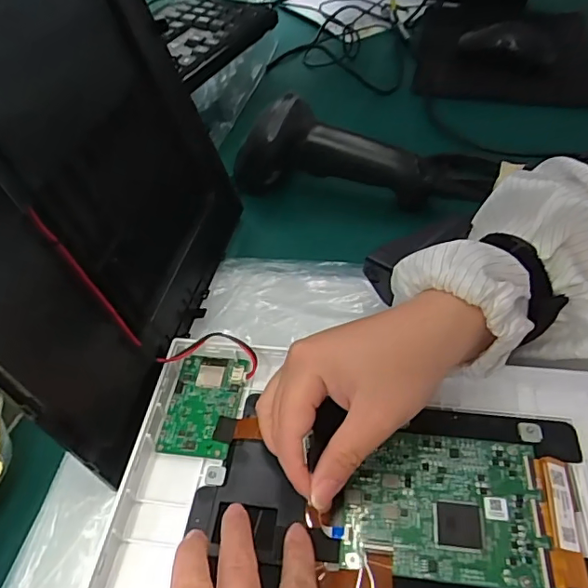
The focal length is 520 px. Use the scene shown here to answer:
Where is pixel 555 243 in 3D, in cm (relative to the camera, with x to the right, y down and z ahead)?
(14.8, -2.9, 29.5)

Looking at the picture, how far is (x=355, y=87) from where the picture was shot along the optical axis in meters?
0.587

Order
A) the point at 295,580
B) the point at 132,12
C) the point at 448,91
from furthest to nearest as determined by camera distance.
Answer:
the point at 448,91
the point at 132,12
the point at 295,580

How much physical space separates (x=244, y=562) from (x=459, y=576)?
98mm

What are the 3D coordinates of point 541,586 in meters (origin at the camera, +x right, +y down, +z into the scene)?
(0.108, 0.128, 0.227)

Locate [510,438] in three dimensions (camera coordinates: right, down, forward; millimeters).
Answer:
(117, 78, 281)

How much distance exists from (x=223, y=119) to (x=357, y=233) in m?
0.197

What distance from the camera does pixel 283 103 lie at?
1.405 ft

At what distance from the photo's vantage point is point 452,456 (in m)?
0.268

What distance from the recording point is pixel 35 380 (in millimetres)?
216

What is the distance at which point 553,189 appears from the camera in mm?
293

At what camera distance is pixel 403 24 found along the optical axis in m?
0.715

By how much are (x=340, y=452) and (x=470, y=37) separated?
599mm

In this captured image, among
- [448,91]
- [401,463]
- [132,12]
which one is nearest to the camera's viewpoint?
[401,463]

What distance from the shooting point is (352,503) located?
254mm

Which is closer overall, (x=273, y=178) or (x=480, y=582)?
(x=480, y=582)

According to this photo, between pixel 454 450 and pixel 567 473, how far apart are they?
5.6cm

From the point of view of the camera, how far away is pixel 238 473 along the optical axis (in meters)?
0.272

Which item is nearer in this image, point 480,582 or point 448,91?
point 480,582

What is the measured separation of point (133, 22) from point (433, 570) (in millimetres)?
332

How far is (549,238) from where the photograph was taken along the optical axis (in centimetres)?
29.4

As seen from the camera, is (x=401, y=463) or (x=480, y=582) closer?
(x=480, y=582)

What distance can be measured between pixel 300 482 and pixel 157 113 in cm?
23.6
